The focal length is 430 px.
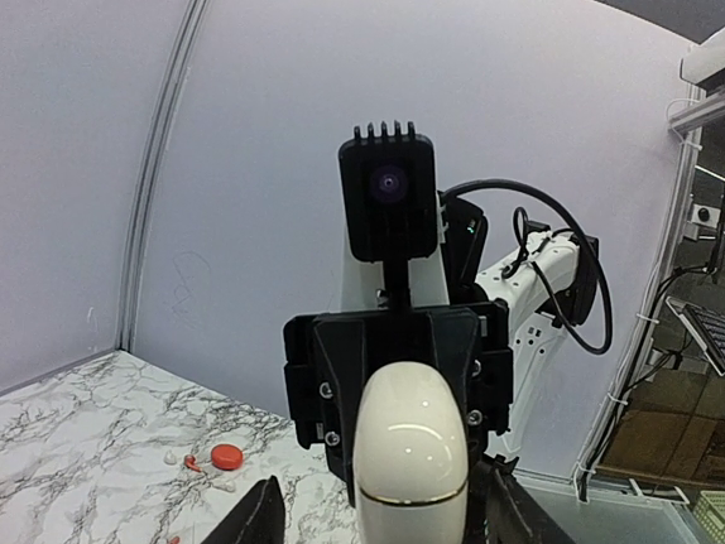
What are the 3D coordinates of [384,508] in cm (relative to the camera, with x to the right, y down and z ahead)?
(0.4, 4.2, 6.8)

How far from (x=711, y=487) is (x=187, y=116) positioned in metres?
3.728

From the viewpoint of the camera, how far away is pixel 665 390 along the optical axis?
7.064ft

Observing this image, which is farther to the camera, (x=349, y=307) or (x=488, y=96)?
(x=488, y=96)

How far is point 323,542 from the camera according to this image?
0.463 metres

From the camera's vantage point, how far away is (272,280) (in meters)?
0.801

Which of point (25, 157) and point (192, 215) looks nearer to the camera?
point (25, 157)

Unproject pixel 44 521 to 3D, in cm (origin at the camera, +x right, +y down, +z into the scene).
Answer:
(-36.9, 28.3, 33.7)

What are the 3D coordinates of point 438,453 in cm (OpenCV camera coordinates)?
(1.3, 3.1, 6.8)

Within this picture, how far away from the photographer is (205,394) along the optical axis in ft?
2.501

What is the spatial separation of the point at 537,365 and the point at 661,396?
2.464 meters

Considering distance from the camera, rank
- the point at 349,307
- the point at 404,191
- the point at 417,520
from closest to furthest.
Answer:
the point at 417,520 < the point at 404,191 < the point at 349,307

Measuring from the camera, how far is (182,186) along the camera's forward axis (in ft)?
2.705

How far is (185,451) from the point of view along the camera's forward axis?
571 millimetres

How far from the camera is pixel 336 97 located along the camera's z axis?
73.7 centimetres

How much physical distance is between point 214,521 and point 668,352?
0.795m

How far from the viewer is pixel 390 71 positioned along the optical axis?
71.1 centimetres

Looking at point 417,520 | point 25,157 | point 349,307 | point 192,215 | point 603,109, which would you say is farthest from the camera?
point 192,215

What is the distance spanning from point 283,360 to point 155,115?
1.902ft

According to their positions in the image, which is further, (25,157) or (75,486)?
(25,157)

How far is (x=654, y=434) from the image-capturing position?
2.185 meters

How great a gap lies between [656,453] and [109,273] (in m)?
3.098

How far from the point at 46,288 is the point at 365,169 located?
745 mm
